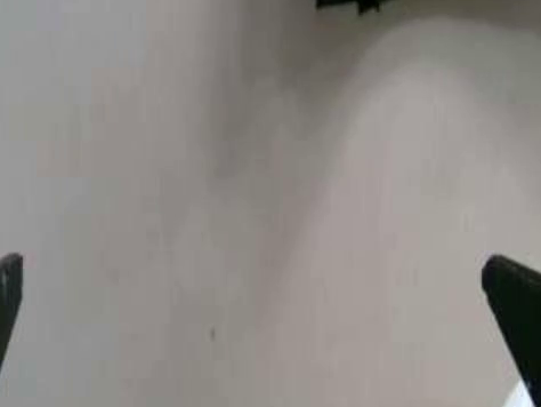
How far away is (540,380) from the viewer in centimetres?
11.0

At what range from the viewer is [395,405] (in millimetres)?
528

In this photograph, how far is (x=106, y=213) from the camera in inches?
17.37

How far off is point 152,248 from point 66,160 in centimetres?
8.7

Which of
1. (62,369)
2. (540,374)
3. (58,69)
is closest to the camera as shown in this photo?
(540,374)

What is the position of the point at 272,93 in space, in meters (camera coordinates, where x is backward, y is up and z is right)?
(-0.428, 0.061, 0.000)

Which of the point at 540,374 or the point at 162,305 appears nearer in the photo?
the point at 540,374

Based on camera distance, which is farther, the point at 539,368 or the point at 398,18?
the point at 398,18

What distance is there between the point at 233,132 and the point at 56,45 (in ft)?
0.456

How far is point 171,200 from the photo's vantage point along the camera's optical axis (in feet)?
1.456

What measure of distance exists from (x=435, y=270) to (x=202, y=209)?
20.0 centimetres

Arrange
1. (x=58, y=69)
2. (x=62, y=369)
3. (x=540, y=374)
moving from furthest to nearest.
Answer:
(x=62, y=369) → (x=58, y=69) → (x=540, y=374)

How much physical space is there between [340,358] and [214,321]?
11.8 centimetres

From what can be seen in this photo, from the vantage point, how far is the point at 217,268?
46.7 cm

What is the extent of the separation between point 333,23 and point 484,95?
0.124 m

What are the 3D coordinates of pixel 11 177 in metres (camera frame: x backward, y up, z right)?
(-0.423, 0.016, -0.205)

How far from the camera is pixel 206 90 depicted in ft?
1.381

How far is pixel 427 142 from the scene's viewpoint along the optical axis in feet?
1.488

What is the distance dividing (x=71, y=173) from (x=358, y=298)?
25.3 cm

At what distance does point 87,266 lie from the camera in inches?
17.86

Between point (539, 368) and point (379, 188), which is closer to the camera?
point (539, 368)

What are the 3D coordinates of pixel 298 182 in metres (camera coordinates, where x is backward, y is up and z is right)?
(-0.451, 0.012, 0.021)

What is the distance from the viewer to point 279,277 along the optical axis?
0.475m
